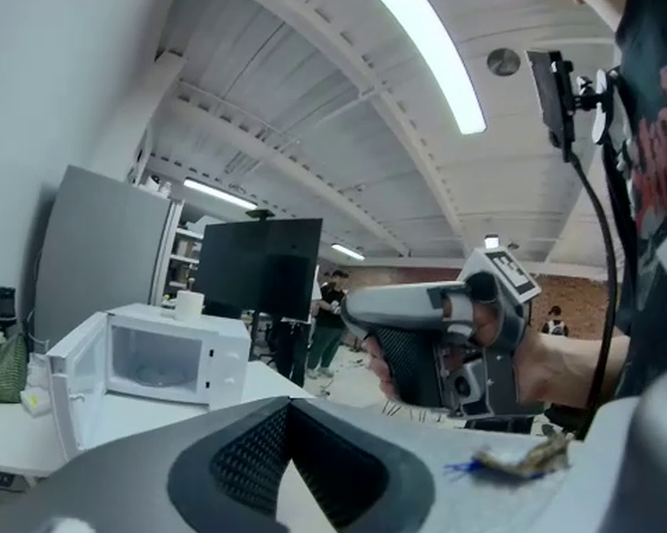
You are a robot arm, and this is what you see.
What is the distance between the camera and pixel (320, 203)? 3.97 m.
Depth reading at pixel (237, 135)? 2.18 m.
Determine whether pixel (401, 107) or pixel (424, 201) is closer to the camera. Pixel (401, 107).
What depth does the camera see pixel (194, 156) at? 2.74 m.
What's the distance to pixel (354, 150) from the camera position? 2.46 m.
